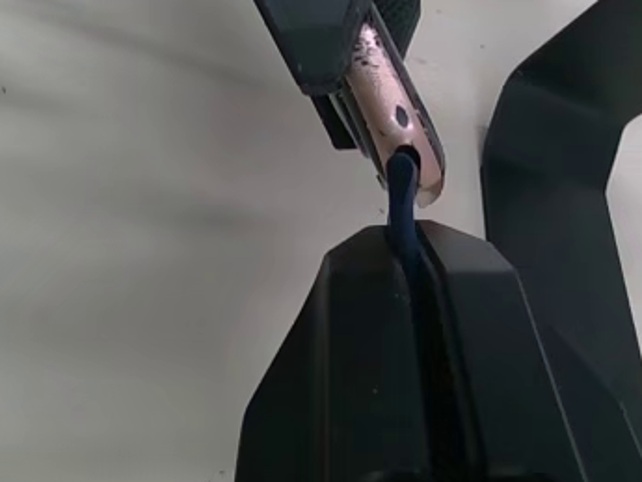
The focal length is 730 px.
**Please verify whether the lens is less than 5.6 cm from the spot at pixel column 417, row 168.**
No

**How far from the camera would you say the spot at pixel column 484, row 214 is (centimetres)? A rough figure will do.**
23 cm

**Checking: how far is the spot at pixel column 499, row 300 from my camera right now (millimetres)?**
73 mm

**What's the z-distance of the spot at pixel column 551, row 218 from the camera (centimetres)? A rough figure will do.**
24 cm

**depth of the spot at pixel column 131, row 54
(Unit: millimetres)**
192 mm

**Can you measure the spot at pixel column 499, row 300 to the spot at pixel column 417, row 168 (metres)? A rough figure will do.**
0.03 m

